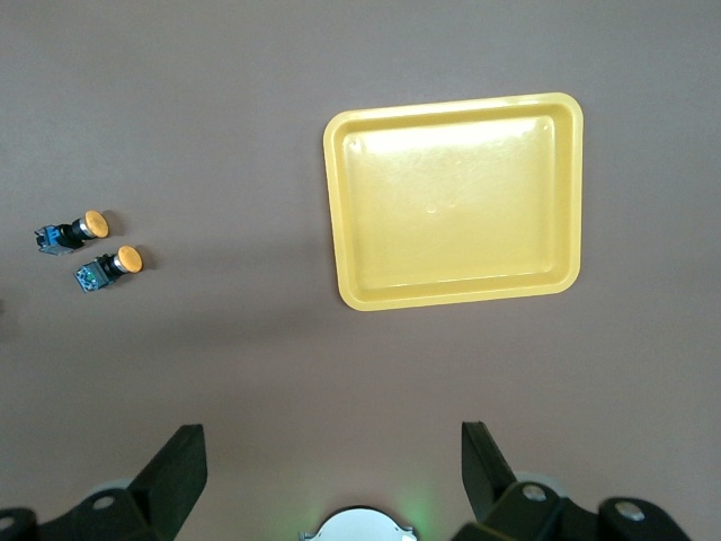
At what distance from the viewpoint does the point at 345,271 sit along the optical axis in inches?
23.31

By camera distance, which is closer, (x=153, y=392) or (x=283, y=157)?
(x=283, y=157)

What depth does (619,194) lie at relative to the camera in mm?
596

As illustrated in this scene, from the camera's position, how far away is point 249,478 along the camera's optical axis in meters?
0.693

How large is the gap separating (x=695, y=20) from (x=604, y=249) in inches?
11.92

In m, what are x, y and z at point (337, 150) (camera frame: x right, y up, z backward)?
(-0.034, 0.158, -0.565)

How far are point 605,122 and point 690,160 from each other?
13.2cm

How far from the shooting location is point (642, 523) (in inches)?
3.58

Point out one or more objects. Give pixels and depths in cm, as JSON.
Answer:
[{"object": "yellow-capped buttons", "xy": [110, 268], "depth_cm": 58.4}, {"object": "yellow tray", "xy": [451, 107], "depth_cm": 55.4}]

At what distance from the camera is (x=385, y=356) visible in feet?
2.124

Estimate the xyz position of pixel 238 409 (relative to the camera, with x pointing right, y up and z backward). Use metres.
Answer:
(-0.191, -0.210, -0.665)

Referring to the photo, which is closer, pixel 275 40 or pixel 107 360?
pixel 275 40

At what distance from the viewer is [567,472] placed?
697 millimetres

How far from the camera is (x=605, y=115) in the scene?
572 mm

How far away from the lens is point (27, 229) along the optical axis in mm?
599

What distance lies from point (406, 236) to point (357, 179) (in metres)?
0.102

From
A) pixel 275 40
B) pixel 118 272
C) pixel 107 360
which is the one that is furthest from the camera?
pixel 107 360

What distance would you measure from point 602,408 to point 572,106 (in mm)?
452
